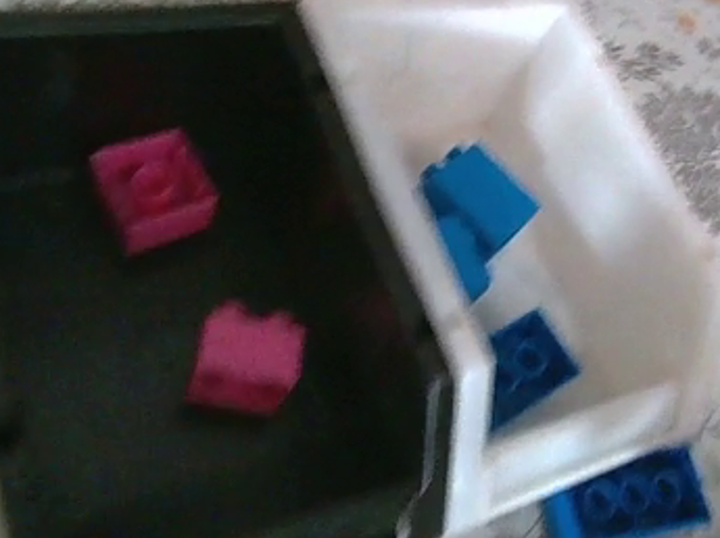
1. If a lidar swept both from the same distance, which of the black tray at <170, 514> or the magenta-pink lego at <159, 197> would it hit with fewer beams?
the magenta-pink lego
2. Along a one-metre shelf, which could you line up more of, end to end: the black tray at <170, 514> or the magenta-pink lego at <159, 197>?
the magenta-pink lego
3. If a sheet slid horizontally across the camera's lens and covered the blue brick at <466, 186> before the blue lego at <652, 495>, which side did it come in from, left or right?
left
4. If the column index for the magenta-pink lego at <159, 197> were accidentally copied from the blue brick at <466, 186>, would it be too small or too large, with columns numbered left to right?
too large
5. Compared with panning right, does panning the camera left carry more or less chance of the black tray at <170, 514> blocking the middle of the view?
more
